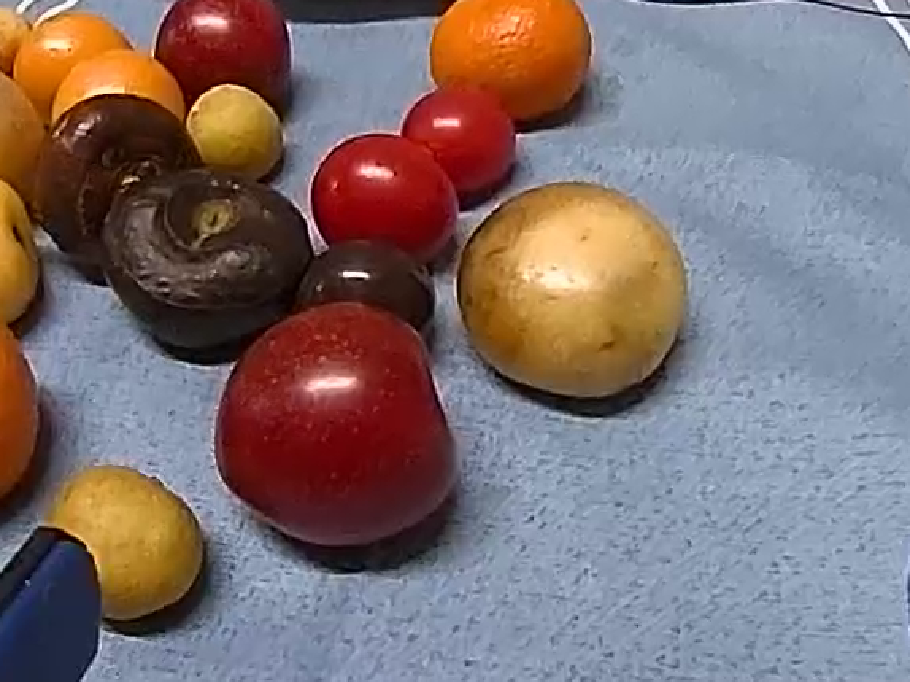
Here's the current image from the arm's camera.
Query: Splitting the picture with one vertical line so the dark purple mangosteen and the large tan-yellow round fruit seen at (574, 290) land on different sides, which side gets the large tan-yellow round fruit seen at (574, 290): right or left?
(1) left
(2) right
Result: (2) right
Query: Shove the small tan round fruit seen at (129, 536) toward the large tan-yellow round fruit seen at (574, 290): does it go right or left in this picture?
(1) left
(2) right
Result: (2) right
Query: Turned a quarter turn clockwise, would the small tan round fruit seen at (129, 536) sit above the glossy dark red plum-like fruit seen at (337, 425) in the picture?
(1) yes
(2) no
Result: (1) yes
